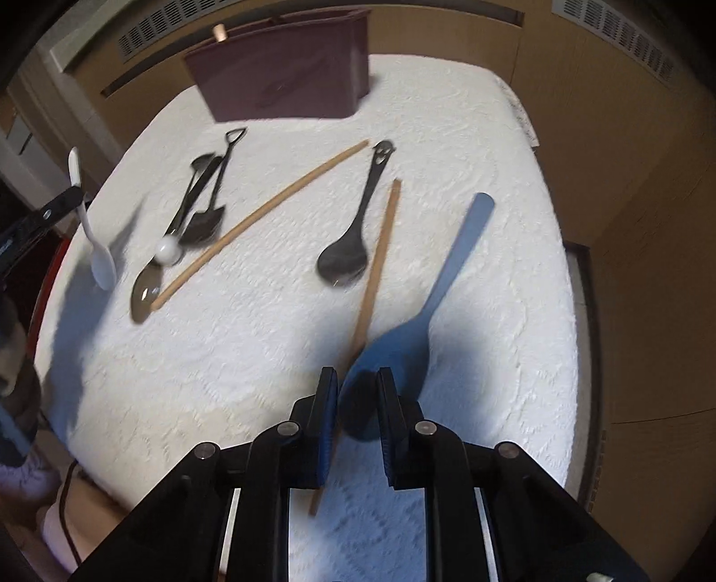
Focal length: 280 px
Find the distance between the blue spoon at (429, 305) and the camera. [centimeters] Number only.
14.4

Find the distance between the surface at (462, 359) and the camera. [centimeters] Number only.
13.2

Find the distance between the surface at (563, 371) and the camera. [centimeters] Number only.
12.2

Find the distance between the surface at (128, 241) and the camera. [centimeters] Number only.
18.9

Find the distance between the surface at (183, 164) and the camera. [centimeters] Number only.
22.0

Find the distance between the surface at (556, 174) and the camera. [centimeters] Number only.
42.8

